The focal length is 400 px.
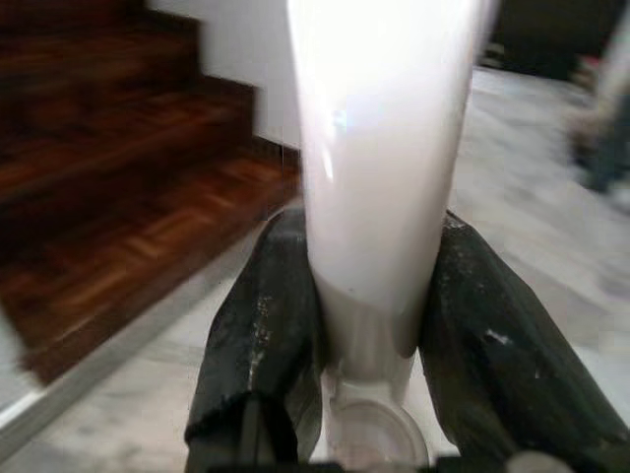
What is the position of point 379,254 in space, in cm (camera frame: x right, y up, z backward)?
(1.0, -0.3, -6.1)

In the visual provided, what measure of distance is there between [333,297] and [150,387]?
912mm

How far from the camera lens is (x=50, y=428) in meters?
0.79

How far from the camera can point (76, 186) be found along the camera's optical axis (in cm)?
90.4

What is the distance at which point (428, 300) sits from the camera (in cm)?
6.4

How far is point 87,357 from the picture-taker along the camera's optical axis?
0.79 m

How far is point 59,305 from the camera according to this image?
0.78m

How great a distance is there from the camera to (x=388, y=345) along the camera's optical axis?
6.9 cm

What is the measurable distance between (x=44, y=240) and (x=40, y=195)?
104 millimetres

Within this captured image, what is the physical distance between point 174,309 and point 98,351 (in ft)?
0.61

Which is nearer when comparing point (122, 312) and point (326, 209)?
point (326, 209)

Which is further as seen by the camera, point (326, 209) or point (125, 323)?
point (125, 323)

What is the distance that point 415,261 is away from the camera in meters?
0.06

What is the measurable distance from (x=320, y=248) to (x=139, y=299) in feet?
2.88

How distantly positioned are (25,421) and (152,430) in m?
0.22

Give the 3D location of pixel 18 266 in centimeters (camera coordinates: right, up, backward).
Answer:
(-61.8, -7.2, -82.6)

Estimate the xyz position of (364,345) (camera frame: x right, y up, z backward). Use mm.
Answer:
(8, -20, -69)

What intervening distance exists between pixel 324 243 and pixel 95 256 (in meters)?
0.93

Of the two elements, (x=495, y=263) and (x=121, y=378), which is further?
(x=121, y=378)

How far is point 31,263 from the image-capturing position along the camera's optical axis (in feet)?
2.73

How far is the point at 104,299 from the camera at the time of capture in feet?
2.60
